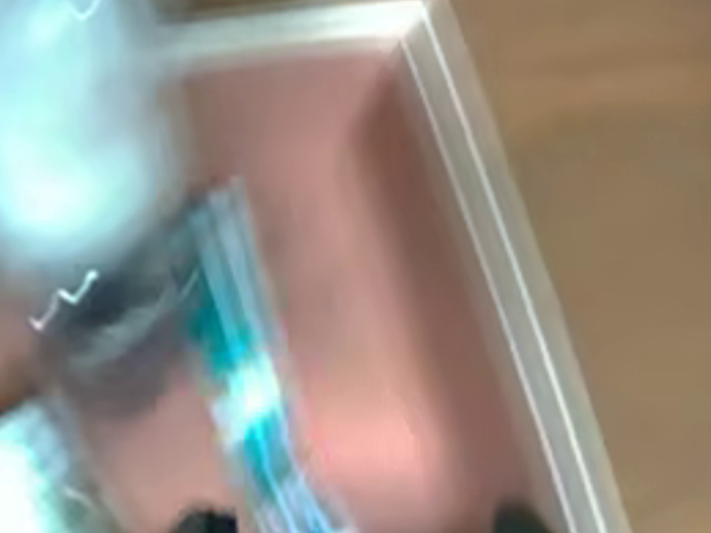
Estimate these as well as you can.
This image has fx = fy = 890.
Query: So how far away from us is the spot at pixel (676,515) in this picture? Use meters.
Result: Its depth is about 0.324 m.
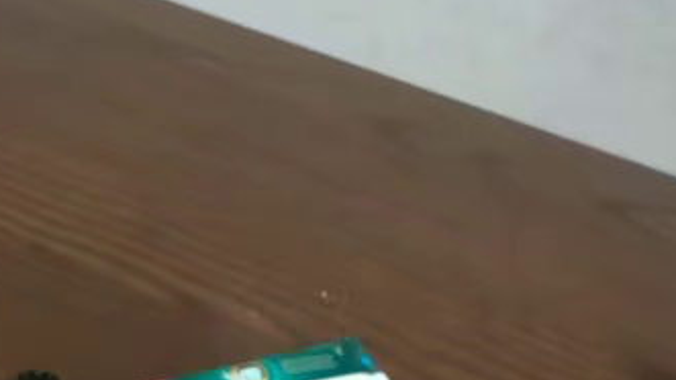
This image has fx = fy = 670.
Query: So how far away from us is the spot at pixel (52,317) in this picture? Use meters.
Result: Its depth is about 0.302 m.
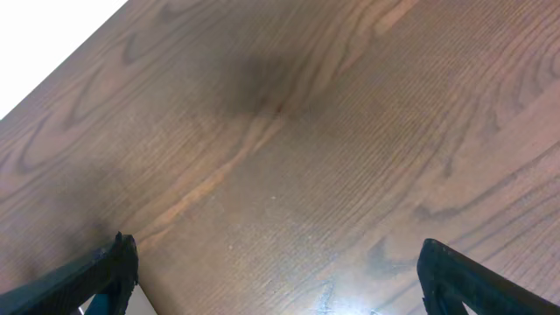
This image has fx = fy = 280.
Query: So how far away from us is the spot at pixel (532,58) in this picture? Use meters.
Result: Its depth is about 0.326 m.
